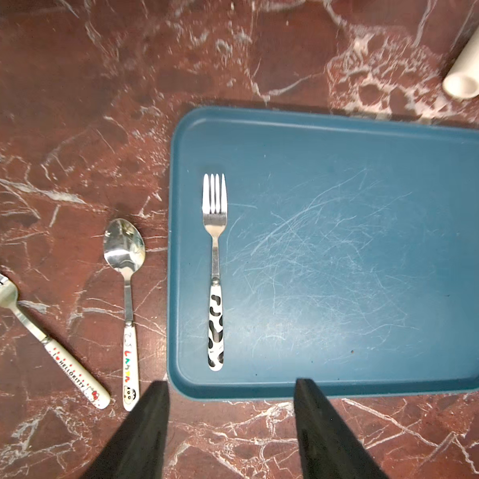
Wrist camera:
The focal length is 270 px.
Question: Identify whether the spoon at (123, 242) is left or right of the gripper in the image.
(a) right (b) left
Answer: b

Question: Teleop check — nudging the hand 3 inches forward, would it still be short of the spoon at (123, 242)?
(a) Yes (b) No
Answer: a

Question: Which side would I find the blue tray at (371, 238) on relative to my fingers, left or right?
(a) left (b) right
Answer: b

Question: Where along the depth axis is the blue tray, counting from the camera?
(a) 24.2 inches (b) 11.1 inches
Answer: b

